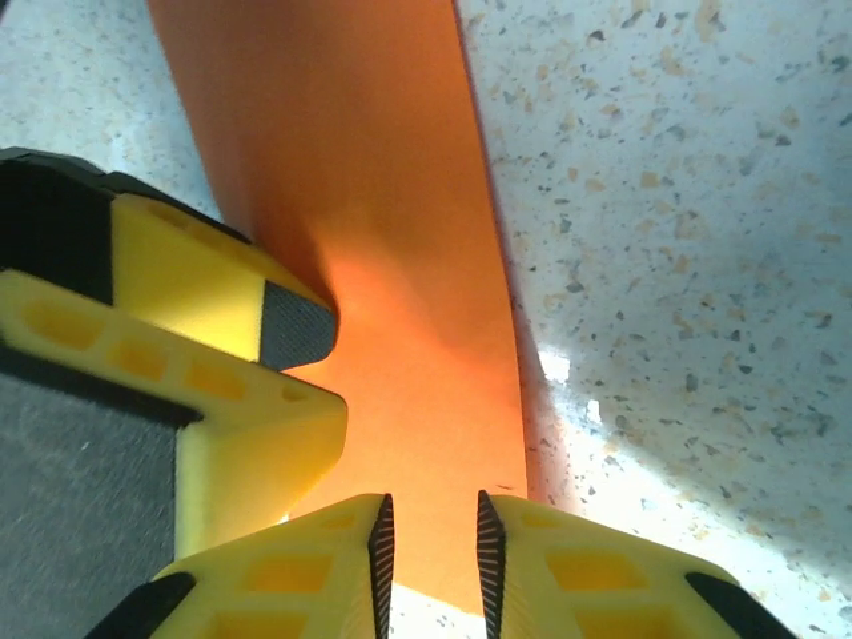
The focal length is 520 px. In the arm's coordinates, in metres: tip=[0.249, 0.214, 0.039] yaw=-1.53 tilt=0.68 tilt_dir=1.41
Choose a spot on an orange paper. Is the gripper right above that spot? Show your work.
Orange paper: at (329, 107)
Spot straight below the gripper: (525, 440)
Error right in the image ≈ -0.056 m
Error up in the image ≈ 0.072 m
Image right, in the arm's axes = (cos(yaw), sin(yaw)) = (cos(-1.53), sin(-1.53)) = (0.041, -0.999)
Image up, in the arm's axes = (-sin(yaw), cos(yaw)) = (0.999, 0.041)
Move = error right × image right + error up × image up = -0.056 × (0.041, -0.999) + 0.072 × (0.999, 0.041) = (0.070, 0.059) m
Goal = tip + move = (0.249, 0.214) + (0.070, 0.059) = (0.319, 0.273) m
Length of the move = √(0.070² + 0.059²) = 0.092 m
Lined up (within 0.02 m)? 0.092 ≥ 0.02, so no
